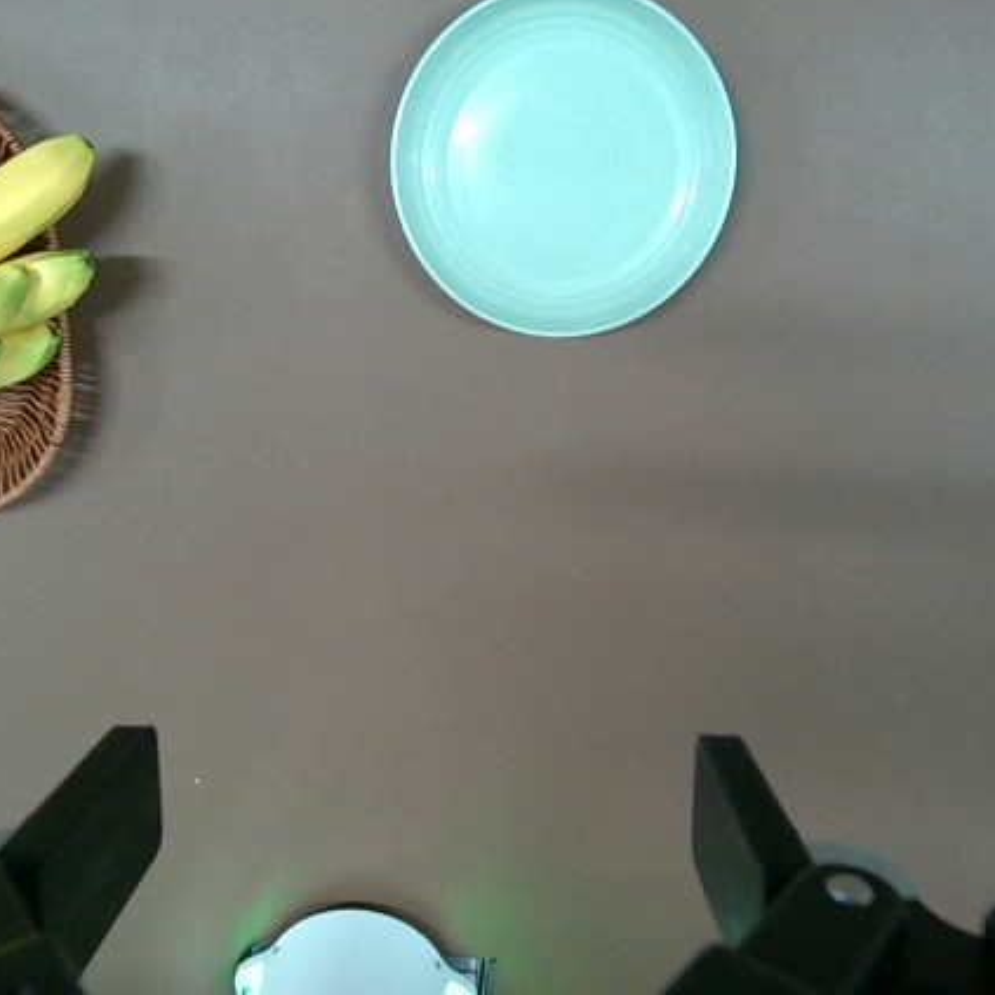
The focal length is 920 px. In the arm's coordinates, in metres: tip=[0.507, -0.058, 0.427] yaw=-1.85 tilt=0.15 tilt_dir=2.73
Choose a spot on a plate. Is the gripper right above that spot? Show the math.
Plate: at (563, 154)
Going straight down, the gripper lands at: (481, 380)
Error right in the picture ≈ 0.052 m
Error up in the picture ≈ 0.138 m
Picture right, in the arm's axes = (cos(yaw), sin(yaw)) = (cos(-1.85), sin(-1.85)) = (-0.276, -0.961)
Picture up, in the arm's axes = (-sin(yaw), cos(yaw)) = (0.961, -0.276)
Move = error right · picture right + error up · picture up = 0.052 · (-0.276, -0.961) + 0.138 · (0.961, -0.276) = (0.118, -0.088) m
New position = tip + move = (0.507, -0.058) + (0.118, -0.088) = (0.625, -0.146) m
Length of the move = √(0.118² + (-0.088)²) = 0.147 m
Lined up (within 0.02 m)? 0.147 ≥ 0.02, so no
